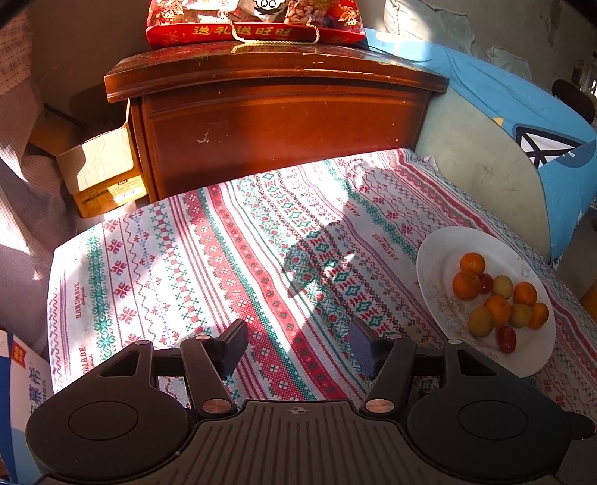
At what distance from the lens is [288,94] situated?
0.281 meters

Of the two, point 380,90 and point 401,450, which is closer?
point 401,450

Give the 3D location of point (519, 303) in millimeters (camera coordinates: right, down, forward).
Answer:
(232, 48, 224)

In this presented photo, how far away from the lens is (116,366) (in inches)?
2.82

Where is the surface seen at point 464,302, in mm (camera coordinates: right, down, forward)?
(167, 45, 244)

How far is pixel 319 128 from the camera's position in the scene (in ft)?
1.106

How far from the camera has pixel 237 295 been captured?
0.228 meters

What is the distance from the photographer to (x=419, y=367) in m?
0.087

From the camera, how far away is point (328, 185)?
0.348 meters

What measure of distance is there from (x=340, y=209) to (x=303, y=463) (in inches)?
11.61

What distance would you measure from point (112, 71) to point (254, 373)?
30.9 cm

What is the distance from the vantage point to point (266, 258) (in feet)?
0.852

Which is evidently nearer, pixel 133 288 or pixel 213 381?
pixel 213 381

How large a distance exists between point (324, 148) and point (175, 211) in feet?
0.708

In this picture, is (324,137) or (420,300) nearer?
(420,300)

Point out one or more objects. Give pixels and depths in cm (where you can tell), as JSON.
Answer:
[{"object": "plate", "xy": [529, 354], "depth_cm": 19.9}, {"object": "blue cushion", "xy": [522, 111]}, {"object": "red snack bag", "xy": [253, 18]}, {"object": "dark wooden cabinet", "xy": [283, 126], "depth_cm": 31.2}, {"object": "cardboard box", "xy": [100, 175], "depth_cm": 32.7}]

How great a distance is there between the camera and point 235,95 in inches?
10.00

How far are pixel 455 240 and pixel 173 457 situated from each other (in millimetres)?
341
